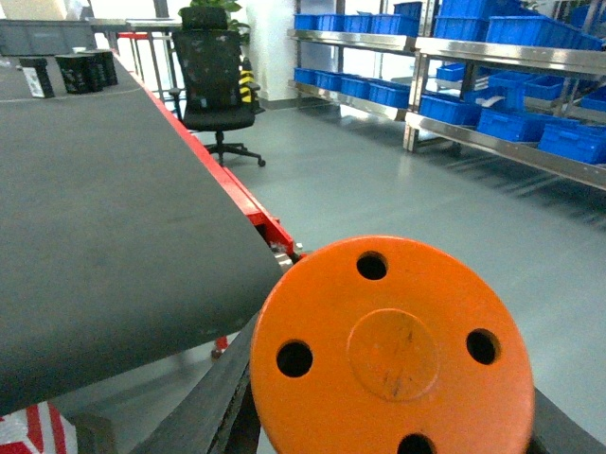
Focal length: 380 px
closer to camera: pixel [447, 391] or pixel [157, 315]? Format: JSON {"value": "pixel [447, 391]"}
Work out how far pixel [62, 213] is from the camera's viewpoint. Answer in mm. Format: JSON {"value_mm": 619}
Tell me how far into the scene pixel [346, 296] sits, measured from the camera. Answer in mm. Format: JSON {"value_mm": 67}
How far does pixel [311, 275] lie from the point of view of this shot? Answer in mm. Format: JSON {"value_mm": 68}
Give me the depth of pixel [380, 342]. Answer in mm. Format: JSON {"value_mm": 65}
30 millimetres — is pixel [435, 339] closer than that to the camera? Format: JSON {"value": false}
